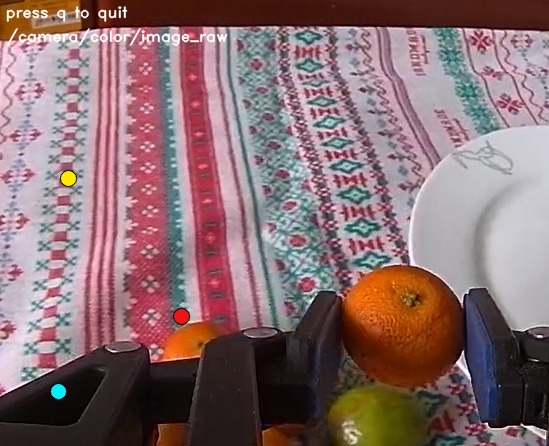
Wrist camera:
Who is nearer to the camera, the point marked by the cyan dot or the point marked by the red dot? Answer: the point marked by the cyan dot
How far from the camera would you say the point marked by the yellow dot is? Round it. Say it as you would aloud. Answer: twenty-nine centimetres
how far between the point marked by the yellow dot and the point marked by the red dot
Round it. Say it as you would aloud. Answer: ten centimetres
